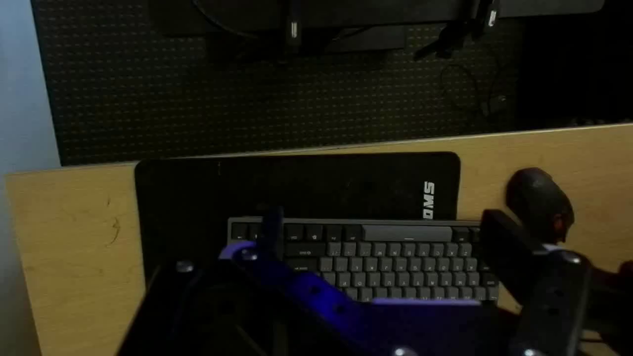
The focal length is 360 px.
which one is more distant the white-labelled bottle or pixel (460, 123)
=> white-labelled bottle not visible
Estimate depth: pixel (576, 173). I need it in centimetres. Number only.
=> 49.9
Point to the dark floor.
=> (198, 113)
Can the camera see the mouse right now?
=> yes
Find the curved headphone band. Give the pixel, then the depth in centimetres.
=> can't see any curved headphone band
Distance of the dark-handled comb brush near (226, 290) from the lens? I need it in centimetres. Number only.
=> not in this picture
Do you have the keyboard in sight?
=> yes
